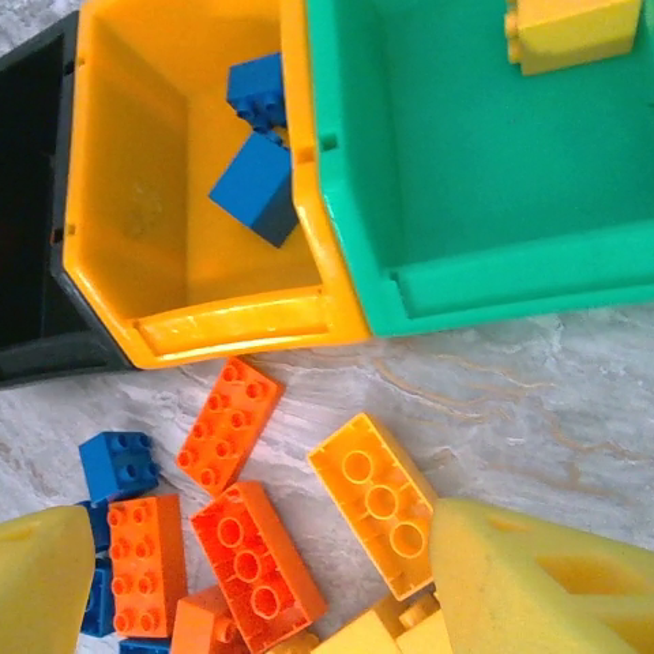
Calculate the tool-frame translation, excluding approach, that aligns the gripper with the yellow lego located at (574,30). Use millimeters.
120 mm right, 89 mm up

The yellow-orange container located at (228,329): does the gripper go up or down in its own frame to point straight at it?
Down

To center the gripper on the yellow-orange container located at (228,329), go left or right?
Left

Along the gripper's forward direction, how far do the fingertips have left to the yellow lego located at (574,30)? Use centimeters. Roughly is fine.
16 cm

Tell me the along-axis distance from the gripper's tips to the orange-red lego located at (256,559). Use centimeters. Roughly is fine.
10 cm

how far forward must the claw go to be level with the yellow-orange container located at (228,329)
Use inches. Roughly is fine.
6 in

